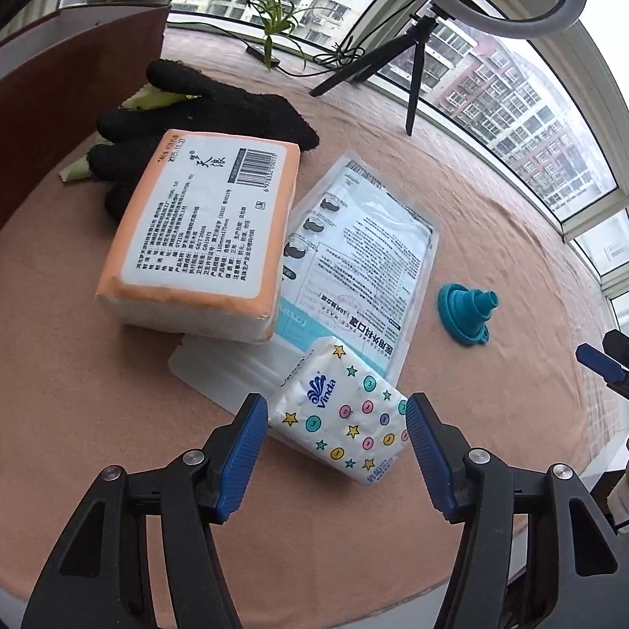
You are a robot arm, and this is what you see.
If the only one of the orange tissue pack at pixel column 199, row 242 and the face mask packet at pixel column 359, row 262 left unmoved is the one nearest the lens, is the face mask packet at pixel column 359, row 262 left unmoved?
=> No
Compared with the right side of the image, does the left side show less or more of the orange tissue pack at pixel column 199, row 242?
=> More
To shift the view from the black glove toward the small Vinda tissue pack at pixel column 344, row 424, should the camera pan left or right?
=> Right
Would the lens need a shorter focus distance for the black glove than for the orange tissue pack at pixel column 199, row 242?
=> No
